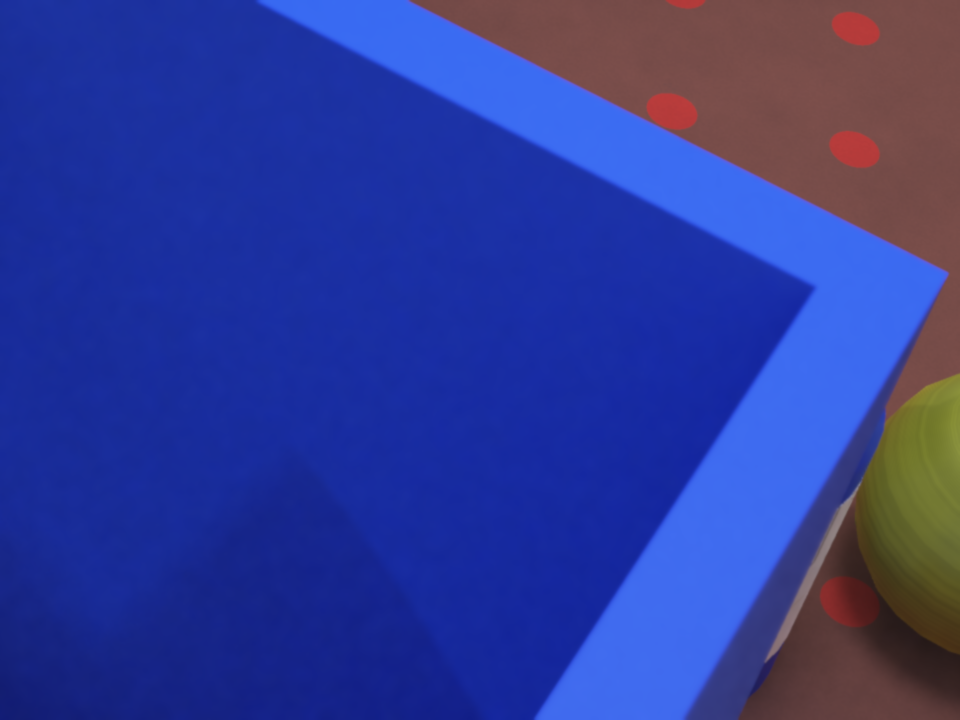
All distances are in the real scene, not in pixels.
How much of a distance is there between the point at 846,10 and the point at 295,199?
385 mm

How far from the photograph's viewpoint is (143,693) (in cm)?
44.7

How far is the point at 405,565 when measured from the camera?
0.380 meters

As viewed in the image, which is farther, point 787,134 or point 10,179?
point 787,134

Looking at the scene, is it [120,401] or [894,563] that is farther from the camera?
[894,563]

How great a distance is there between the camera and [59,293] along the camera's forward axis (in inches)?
14.96

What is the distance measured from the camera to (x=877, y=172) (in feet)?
2.123

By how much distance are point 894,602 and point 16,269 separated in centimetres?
23.0

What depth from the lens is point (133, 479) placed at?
0.403 metres

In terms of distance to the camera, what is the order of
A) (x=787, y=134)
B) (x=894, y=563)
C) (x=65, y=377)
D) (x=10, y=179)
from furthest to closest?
(x=787, y=134), (x=894, y=563), (x=65, y=377), (x=10, y=179)

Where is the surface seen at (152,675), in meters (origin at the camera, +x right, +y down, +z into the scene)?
(-0.061, 0.058, 0.441)

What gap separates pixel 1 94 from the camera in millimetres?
355

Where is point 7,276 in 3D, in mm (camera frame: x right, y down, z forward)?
(-76, -13, 384)

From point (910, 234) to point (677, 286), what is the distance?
0.334 metres

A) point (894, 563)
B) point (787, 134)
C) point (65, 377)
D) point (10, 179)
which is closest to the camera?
point (10, 179)

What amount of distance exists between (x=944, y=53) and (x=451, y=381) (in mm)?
377

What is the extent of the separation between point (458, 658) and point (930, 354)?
0.251m

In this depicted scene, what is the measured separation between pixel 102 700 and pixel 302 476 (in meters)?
0.100

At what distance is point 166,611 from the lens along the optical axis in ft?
1.392

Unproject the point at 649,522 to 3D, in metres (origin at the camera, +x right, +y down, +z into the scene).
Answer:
(0.024, 0.023, 0.344)

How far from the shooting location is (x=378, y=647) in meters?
0.399

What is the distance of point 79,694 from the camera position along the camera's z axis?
45.9cm
